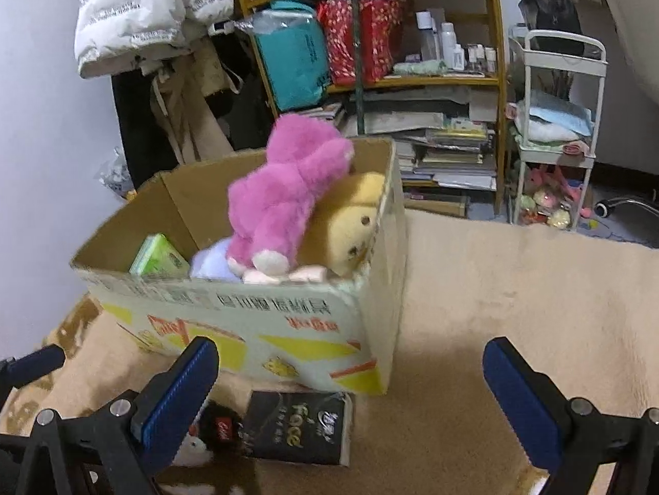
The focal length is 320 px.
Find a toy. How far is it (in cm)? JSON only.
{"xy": [271, 203], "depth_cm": 17.4}
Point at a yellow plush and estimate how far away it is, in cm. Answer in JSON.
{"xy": [336, 240], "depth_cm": 22.0}
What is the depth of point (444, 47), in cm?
72.3
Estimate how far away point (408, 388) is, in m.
0.19
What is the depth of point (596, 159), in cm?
89.2
